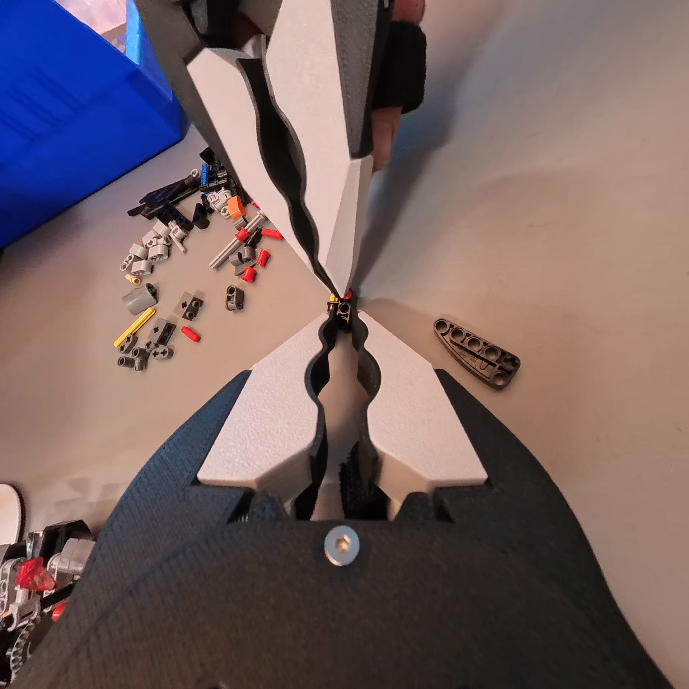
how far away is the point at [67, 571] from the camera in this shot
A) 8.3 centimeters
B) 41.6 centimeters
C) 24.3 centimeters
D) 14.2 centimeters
D) 14.2 centimeters
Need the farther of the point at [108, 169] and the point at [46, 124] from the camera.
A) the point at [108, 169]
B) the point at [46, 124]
A) the point at [108, 169]
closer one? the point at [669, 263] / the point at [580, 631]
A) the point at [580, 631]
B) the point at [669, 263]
A) the point at [580, 631]
